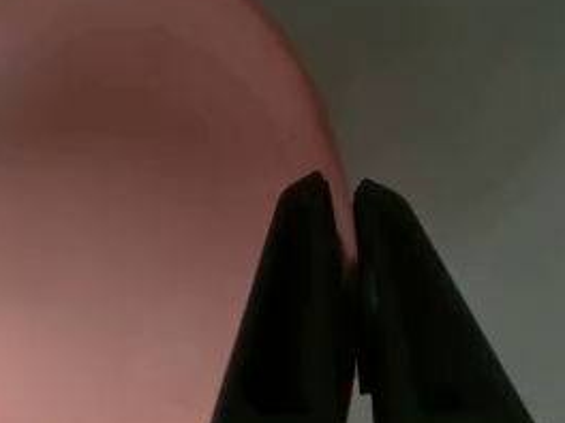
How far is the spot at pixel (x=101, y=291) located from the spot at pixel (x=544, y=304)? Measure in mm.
117 mm
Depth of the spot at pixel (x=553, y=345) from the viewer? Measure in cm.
18.1 cm
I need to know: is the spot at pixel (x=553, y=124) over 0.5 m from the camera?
No
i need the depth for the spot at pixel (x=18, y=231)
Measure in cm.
19.3 cm
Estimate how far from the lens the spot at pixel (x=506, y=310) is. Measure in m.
0.187 m
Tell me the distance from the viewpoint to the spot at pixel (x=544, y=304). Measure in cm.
18.6 cm
